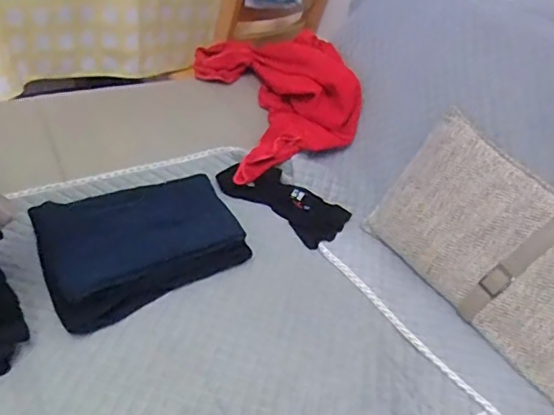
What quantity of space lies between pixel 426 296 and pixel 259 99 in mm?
669

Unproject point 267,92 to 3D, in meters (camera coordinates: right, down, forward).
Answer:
(-0.025, -0.295, 1.384)

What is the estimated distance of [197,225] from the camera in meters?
1.019

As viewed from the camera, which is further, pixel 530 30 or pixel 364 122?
pixel 364 122

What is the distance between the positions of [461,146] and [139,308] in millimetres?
679

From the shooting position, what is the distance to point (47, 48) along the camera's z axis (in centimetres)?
149.2

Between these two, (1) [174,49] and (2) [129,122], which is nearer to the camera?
(2) [129,122]

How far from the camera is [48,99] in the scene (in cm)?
117.5

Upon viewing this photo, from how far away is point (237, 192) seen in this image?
122.1cm

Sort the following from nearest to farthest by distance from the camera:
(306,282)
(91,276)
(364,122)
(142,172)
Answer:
(91,276)
(306,282)
(142,172)
(364,122)

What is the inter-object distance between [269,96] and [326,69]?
16.2 cm

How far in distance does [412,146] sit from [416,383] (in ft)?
1.692

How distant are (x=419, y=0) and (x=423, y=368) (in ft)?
2.837

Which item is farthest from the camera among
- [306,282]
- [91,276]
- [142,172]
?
[142,172]

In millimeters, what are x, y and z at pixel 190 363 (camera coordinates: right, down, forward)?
(-136, 246, 849)

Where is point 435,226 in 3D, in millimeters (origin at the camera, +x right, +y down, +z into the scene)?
(307, 37, 1045)

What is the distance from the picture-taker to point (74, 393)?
30.01 inches

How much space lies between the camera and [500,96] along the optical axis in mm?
1053

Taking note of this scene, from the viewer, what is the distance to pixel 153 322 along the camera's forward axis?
2.951 ft

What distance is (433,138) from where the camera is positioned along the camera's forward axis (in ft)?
3.613

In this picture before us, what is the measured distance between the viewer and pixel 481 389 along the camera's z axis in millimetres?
868

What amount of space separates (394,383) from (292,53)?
33.46 inches

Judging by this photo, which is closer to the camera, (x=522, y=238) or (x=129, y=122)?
(x=522, y=238)
